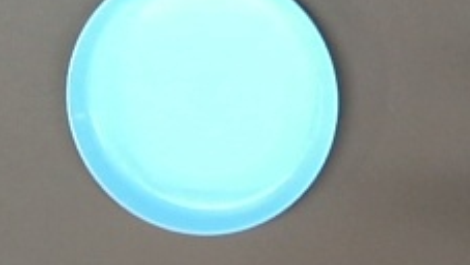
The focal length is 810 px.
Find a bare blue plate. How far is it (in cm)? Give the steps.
Position in the image: (201, 96)
Edges: (67, 98), (338, 98)
Size in pixels = 338 - 67 = 271 px
True size ≈ 18.7 cm
Distance = focal length · true size / size in pixels = 810 · 18.7 / 271 = 55.9 cm
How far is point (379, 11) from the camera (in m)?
0.535
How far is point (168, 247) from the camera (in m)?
0.582
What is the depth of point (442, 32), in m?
0.533
